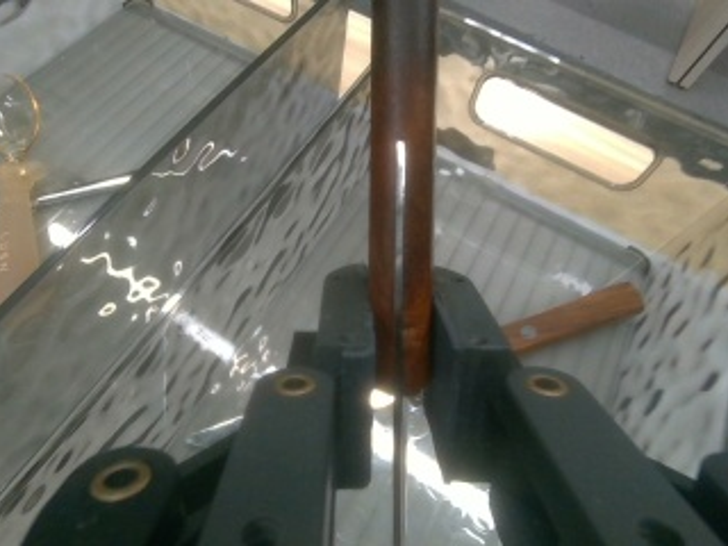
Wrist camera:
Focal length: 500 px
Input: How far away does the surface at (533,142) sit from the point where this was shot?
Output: 9.3 inches
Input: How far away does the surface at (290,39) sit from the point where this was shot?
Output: 7.6 inches
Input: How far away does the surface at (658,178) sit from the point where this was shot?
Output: 8.6 inches
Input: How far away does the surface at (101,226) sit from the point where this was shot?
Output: 5.7 inches
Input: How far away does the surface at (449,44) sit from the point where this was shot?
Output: 8.6 inches
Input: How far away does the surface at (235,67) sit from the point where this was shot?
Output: 11.1 inches
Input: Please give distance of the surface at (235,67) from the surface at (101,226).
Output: 6.8 inches
